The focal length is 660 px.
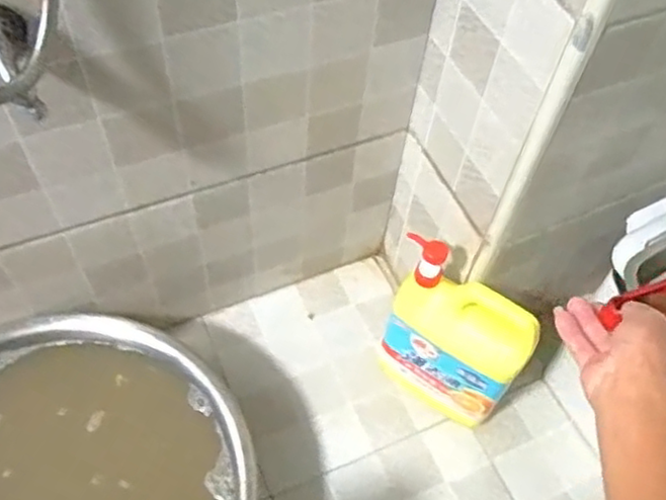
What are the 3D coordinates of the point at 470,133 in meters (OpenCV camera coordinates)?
(0.155, -0.132, 0.751)

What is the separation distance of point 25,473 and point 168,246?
32.6 cm

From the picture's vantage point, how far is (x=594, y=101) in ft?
2.118

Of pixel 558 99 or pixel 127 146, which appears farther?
pixel 127 146

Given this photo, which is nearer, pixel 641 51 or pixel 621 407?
pixel 621 407

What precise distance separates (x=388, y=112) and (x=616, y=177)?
29.3 centimetres

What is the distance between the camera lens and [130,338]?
882 mm

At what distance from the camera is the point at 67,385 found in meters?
0.844

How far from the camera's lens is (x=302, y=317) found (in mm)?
1068

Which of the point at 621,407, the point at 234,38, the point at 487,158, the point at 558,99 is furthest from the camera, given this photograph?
the point at 487,158

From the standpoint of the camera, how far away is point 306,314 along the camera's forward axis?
3.510 ft

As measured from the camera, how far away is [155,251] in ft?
2.931

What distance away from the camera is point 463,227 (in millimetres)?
833

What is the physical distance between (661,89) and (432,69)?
9.70 inches

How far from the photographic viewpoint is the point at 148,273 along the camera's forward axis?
933mm

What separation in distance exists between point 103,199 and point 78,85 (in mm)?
165

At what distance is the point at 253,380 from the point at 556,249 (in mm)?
484

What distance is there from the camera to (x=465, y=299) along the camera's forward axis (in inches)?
31.51

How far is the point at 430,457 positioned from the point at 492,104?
1.661ft

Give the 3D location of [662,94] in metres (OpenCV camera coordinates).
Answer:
(0.351, -0.165, 0.712)

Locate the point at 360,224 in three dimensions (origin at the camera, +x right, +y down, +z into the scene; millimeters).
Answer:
(44, -41, 1060)

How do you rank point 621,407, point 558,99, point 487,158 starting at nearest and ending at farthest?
1. point 621,407
2. point 558,99
3. point 487,158

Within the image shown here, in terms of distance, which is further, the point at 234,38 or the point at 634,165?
the point at 634,165
